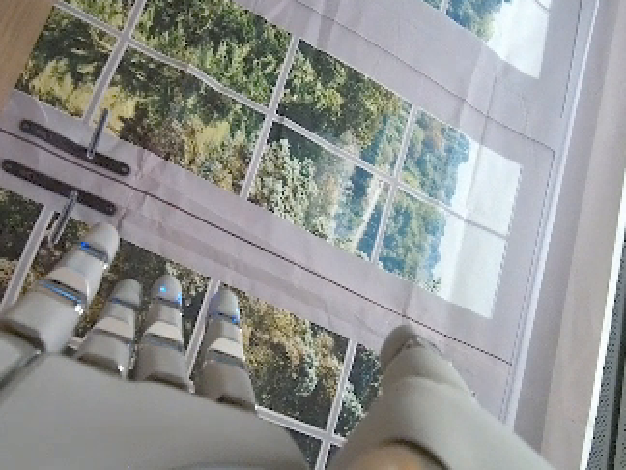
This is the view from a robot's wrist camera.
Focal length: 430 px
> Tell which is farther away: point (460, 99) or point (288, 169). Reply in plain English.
Seen from the camera, of point (460, 99) and point (288, 169) the further one is point (460, 99).
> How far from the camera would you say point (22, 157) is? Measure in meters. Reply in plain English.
From the lens, point (22, 157) is about 0.429m away.
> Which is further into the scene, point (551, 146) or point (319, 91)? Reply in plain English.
Between point (551, 146) and point (319, 91), the more distant from the lens is point (551, 146).
